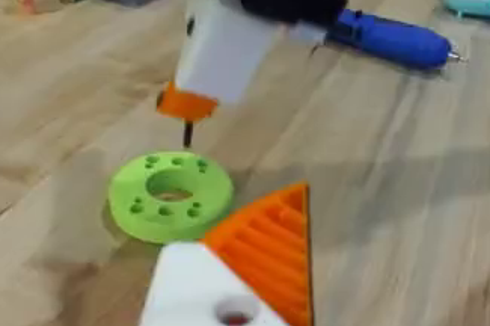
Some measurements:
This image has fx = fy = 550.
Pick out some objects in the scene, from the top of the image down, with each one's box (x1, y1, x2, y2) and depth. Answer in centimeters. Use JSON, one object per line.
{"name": "blue screwdriver", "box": [327, 9, 461, 71], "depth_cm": 62.8}
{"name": "green plastic disc", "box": [109, 151, 234, 243], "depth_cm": 41.5}

